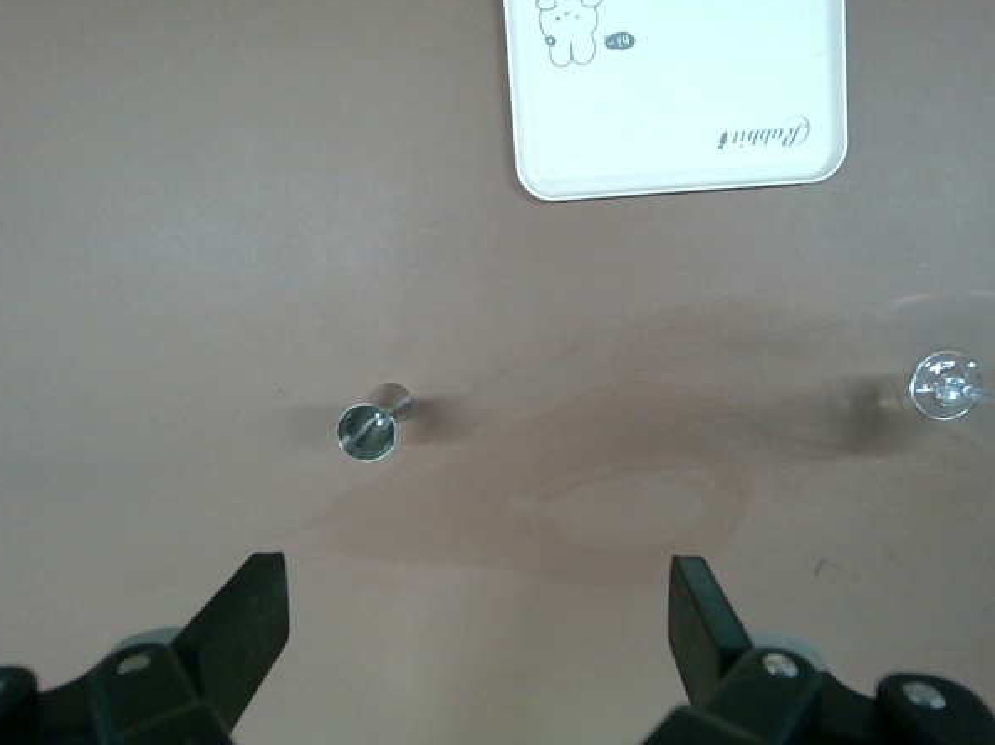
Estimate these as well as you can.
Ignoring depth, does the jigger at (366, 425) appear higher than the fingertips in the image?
yes
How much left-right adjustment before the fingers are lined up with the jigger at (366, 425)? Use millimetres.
left 113 mm
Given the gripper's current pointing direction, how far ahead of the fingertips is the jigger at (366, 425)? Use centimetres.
35.8 cm
